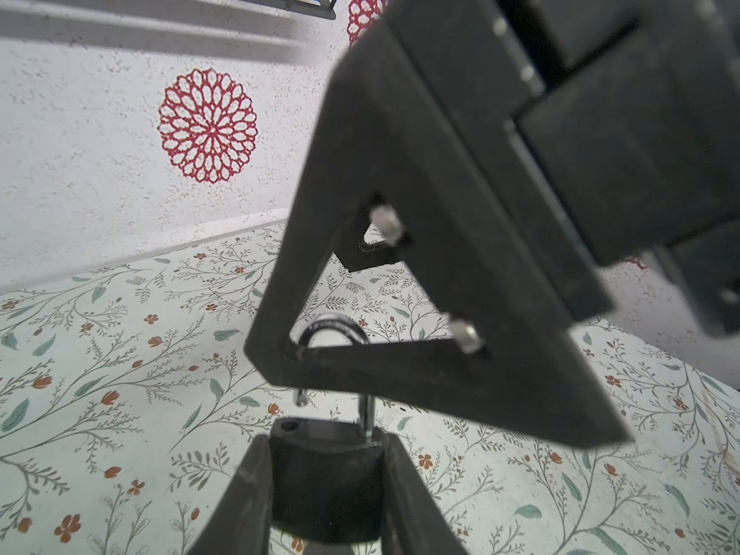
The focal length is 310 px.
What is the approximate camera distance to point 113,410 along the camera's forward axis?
0.910ft

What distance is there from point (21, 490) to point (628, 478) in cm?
55.9

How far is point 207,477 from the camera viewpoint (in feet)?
0.846

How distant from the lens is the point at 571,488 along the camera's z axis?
13.17 inches

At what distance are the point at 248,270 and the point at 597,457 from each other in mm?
497

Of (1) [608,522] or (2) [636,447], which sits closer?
(1) [608,522]

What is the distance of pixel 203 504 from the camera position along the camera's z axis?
9.56 inches

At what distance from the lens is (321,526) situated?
0.081 metres

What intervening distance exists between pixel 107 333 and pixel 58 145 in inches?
9.81

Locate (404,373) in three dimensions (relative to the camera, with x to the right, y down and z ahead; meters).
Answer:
(0.007, 0.019, 0.068)

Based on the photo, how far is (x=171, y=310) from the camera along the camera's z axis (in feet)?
1.276

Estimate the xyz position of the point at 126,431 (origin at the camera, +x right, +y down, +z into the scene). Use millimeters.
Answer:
(-231, 137, 267)

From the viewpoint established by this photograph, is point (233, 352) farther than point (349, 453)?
Yes

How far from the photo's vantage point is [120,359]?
32.0cm

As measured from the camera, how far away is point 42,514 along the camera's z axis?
20.8 centimetres

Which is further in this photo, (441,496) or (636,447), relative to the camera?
(636,447)

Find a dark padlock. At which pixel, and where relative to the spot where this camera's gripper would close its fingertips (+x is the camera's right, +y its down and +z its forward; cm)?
[325,484], offset (0.1, 0.2, -1.1)

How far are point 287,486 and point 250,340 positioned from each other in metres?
0.039
